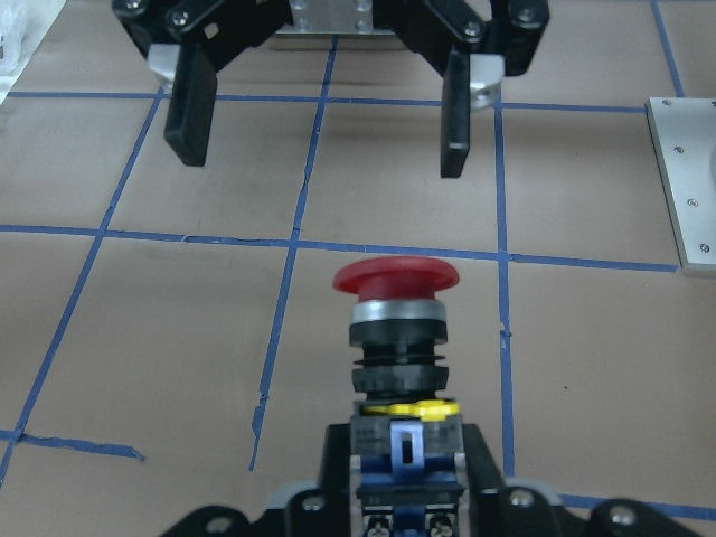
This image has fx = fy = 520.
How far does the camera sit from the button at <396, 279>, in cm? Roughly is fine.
roughly 14 cm
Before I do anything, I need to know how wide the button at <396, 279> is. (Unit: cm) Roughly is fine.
roughly 1 cm
